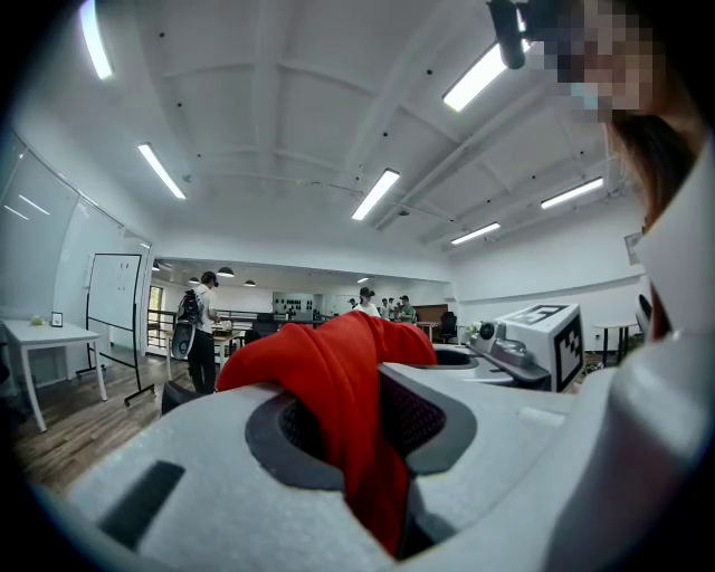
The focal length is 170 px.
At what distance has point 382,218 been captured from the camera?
4.457 m

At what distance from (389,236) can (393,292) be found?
8.012 ft

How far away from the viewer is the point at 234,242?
328.7cm

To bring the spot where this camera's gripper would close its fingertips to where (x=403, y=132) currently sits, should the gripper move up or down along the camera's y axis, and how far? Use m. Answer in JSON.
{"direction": "up", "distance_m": 2.428}

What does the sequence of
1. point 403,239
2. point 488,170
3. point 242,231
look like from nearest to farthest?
point 488,170, point 242,231, point 403,239

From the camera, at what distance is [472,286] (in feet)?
16.755

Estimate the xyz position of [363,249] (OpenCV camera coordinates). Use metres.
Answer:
(0.156, -0.911, 4.556)

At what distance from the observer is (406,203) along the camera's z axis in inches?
142.49

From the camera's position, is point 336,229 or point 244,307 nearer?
point 336,229

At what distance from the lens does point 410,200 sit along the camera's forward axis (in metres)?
3.493

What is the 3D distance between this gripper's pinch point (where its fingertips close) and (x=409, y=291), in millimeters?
6948

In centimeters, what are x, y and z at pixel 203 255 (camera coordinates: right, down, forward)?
(-343.5, -61.6, 296.5)

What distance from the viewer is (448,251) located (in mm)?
5668

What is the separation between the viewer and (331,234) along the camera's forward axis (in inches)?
167.63

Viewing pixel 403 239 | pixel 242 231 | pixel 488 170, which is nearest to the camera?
pixel 488 170

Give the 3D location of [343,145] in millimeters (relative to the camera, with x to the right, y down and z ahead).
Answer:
(-249, -2379, 2442)

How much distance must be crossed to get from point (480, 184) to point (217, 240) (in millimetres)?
5911

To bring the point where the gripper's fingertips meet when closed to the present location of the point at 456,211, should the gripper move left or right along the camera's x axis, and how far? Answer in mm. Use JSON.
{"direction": "right", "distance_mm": 2541}

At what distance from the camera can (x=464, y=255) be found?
5.350 metres

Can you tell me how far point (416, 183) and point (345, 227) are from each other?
6.905 ft

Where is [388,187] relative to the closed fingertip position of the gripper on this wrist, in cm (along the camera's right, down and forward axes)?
(41.7, -140.2, 205.5)

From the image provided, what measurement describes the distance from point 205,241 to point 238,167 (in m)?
1.825

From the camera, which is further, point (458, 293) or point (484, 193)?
point (458, 293)

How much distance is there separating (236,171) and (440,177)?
4068 mm

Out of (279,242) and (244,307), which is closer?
(279,242)

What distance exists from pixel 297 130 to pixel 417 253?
4.586 m

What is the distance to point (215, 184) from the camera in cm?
283.4
